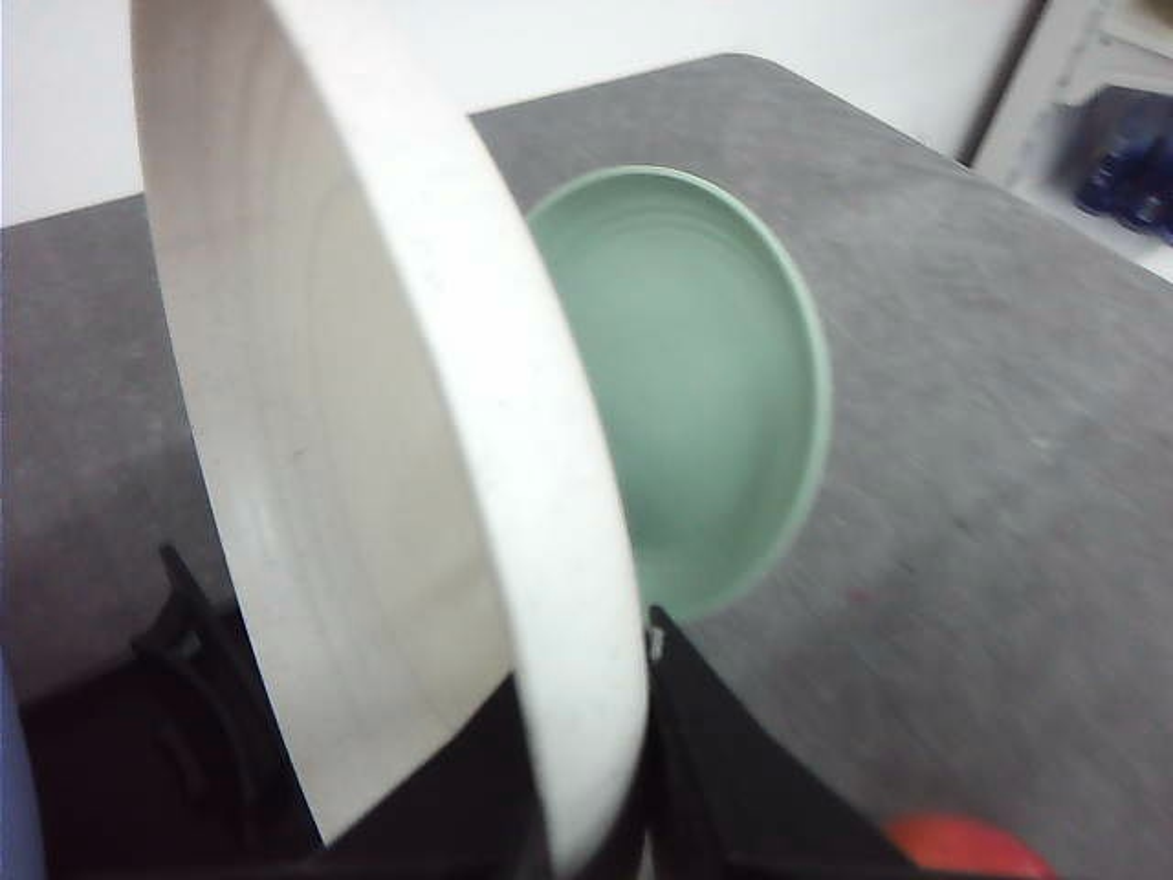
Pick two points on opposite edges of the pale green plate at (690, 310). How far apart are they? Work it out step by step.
Real size ≈ 17.9 cm
Edges: (642, 167), (764, 569)
Size in pixels = √((764 − 642)² + (569 − 167)²) = 420 px
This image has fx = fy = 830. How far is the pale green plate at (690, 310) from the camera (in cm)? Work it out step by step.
Depth = focal length × real size ÷ size in pixels = 830 × 17.9 ÷ 420 = 35.4 cm
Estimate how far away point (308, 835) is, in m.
0.310
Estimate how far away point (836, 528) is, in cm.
47.0
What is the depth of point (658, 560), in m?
0.379
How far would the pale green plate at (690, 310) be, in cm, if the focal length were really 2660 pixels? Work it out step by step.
Depth = focal length × real size ÷ size in pixels = 2660 × 17.9 ÷ 420 = 113.4 cm
